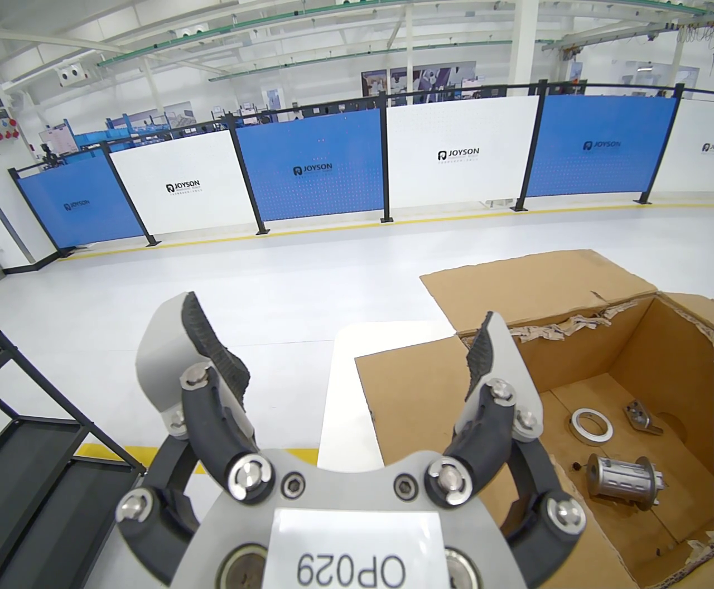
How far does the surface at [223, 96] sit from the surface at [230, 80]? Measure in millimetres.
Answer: Roughly 502 millimetres.
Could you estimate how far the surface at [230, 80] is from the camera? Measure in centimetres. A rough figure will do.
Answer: Around 753 centimetres.
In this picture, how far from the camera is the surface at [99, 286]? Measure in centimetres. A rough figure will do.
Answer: It's roughly 238 centimetres from the lens.
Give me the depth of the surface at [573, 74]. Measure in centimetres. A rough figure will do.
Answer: Somewhere near 760 centimetres.
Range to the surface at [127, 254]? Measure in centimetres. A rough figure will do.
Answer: I'd say 300 centimetres.
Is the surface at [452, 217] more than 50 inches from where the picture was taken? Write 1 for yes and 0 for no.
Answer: 1
